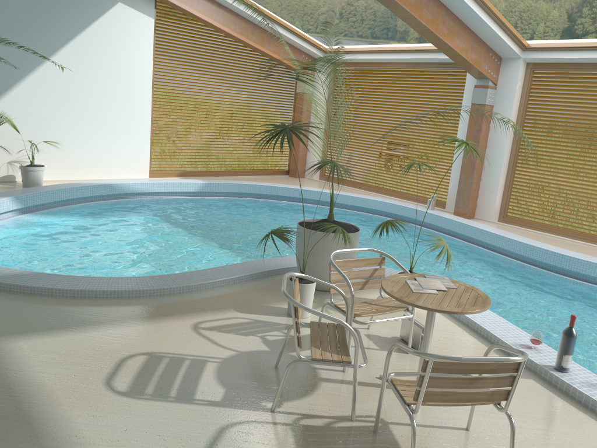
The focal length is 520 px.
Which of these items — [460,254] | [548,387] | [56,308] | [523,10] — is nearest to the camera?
[548,387]

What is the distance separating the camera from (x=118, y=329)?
13.1 feet

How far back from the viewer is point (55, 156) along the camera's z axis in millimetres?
9764

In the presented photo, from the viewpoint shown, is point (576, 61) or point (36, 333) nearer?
point (36, 333)

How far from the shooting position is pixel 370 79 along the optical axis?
493 inches

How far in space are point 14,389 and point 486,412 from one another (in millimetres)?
2933

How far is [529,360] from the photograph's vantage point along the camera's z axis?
4009 mm

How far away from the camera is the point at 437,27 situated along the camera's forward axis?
8104 millimetres

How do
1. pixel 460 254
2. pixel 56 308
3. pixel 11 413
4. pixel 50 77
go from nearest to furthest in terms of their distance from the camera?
pixel 11 413, pixel 56 308, pixel 460 254, pixel 50 77

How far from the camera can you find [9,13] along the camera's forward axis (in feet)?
28.7

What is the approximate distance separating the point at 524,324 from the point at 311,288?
2672 mm

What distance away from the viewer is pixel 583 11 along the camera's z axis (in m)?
15.1

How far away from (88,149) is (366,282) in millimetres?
7827

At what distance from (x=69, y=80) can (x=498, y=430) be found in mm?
9357

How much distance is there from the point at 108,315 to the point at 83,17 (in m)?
7.41

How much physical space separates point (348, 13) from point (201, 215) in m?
11.4

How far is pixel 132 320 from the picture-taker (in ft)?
13.7

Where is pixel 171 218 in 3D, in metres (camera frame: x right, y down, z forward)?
(-2.20, -0.10, 8.91)

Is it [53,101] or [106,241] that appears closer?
[106,241]

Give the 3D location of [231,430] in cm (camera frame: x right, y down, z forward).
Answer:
(-38, 116, 291)

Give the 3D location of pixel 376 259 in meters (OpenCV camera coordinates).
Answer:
(0.63, 0.29, 4.21)

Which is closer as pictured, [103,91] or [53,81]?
[53,81]

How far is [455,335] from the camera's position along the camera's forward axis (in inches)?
178
